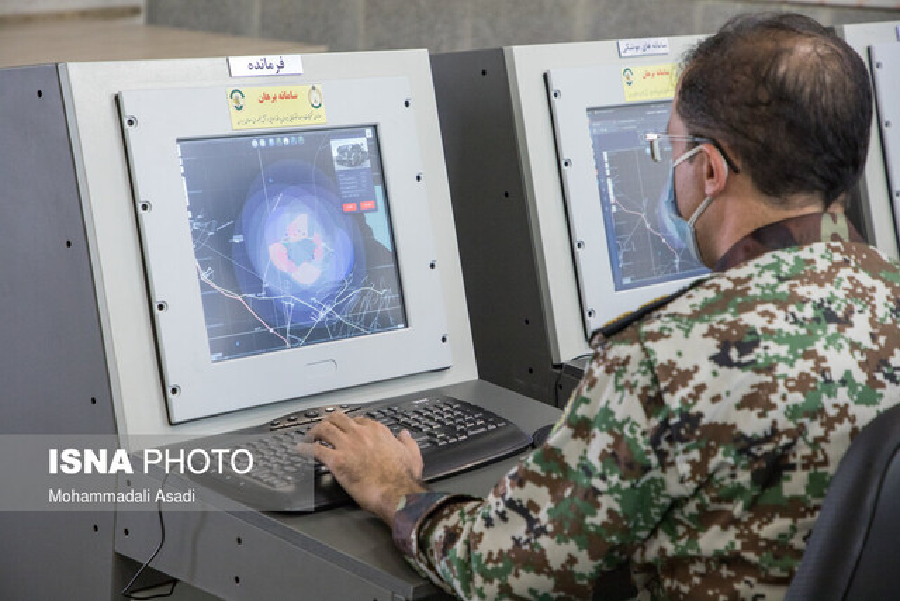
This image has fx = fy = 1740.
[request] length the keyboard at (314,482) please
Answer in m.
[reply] 0.426
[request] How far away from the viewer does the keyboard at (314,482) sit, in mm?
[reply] 2043
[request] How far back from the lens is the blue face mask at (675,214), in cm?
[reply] 208.3
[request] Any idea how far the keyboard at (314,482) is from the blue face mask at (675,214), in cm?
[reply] 53.4
